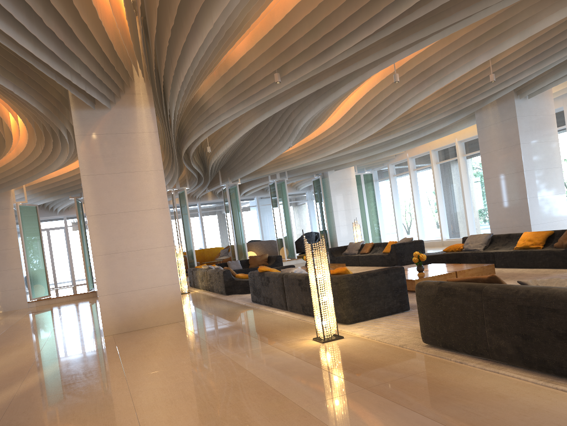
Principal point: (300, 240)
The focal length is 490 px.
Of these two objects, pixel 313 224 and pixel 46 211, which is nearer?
pixel 46 211

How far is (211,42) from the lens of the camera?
20.9 ft

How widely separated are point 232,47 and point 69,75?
2.34 metres

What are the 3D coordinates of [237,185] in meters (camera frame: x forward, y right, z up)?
(18.76, -2.42, 2.13)

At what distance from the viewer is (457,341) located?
12.9 ft

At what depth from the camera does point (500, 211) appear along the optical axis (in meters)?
12.0

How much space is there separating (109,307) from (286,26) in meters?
4.90

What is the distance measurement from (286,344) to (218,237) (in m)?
21.1

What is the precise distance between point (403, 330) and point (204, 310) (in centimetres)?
493

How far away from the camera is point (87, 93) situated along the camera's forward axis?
7.33 metres

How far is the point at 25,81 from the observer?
6.60 metres

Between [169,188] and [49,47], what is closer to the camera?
[49,47]

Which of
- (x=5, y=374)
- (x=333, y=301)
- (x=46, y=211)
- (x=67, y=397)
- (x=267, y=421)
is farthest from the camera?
(x=46, y=211)

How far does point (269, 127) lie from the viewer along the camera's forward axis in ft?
40.5

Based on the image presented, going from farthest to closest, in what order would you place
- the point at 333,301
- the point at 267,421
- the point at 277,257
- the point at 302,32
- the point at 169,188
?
the point at 169,188
the point at 277,257
the point at 302,32
the point at 333,301
the point at 267,421

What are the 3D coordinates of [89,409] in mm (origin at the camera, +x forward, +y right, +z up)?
(3922, -1686, -1337)

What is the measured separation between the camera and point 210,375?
4.45 meters

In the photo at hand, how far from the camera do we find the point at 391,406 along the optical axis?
3092 mm

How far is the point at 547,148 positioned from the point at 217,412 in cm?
1083

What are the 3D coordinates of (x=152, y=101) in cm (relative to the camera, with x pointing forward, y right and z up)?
(802, -242, 228)

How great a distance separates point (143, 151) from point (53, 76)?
6.32 feet

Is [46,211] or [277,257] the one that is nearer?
[277,257]

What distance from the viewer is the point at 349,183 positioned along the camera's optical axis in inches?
801
